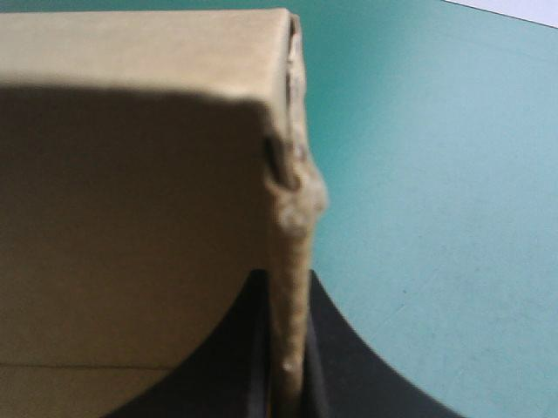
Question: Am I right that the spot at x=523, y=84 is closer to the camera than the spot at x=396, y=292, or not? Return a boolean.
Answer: False

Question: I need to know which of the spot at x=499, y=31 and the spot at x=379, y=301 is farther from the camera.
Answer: The spot at x=499, y=31

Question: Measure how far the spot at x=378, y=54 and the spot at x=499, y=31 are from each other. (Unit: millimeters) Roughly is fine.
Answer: ~108 millimeters

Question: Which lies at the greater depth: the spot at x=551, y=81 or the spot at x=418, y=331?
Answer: The spot at x=551, y=81

